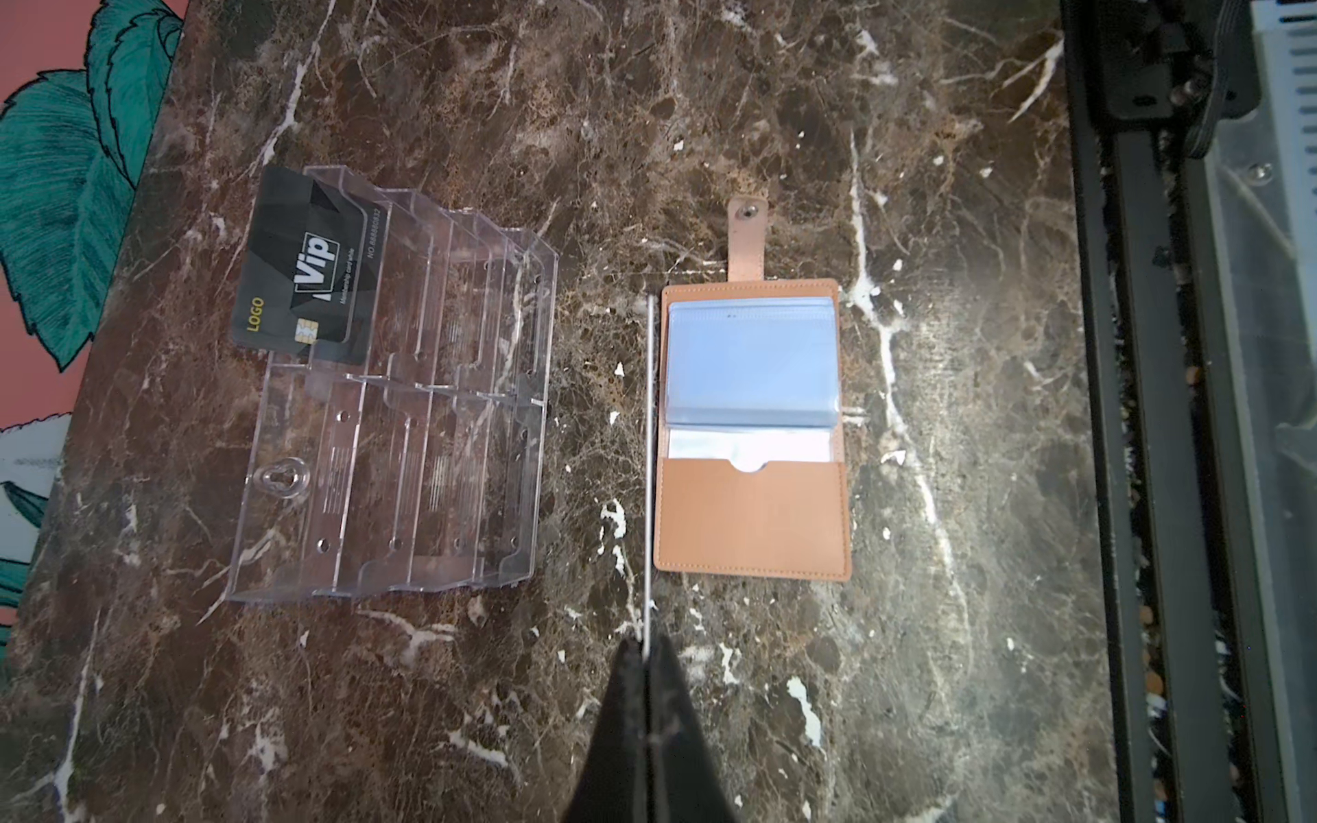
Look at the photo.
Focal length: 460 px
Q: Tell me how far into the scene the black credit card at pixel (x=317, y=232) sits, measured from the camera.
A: Roughly 238 mm from the viewpoint.
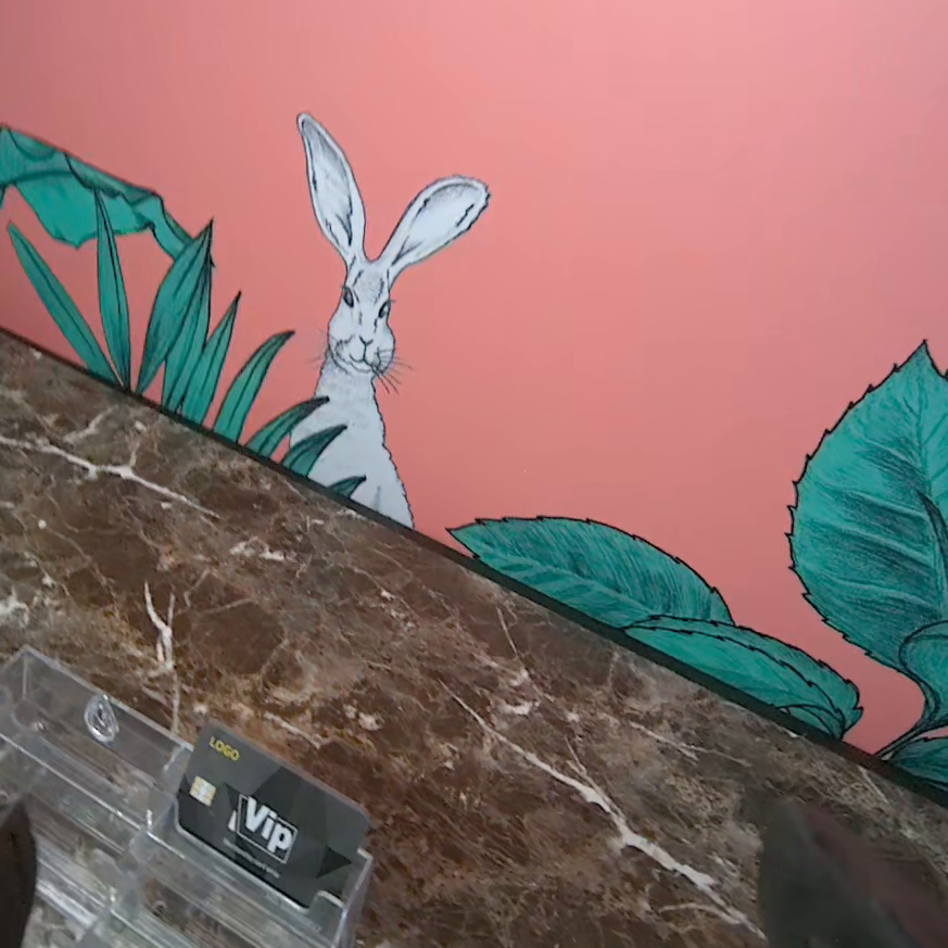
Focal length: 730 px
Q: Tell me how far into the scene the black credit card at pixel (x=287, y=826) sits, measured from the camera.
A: Roughly 322 mm from the viewpoint.
